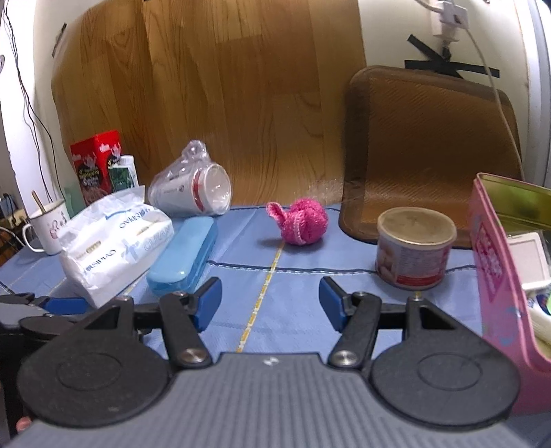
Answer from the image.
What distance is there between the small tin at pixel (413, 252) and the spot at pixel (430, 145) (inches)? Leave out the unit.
10.4
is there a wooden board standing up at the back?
yes, there is
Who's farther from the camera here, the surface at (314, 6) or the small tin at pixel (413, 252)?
surface at (314, 6)
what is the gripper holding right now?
the gripper isn't holding anything.
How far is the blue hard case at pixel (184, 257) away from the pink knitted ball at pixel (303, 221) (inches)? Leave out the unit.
5.6
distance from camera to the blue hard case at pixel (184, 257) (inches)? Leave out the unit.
10.4
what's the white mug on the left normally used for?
holding hot drinks
